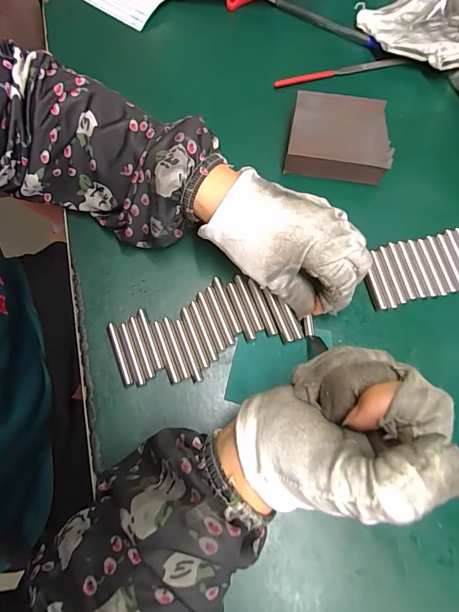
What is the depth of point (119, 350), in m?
0.27
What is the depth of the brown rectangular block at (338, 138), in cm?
31.7
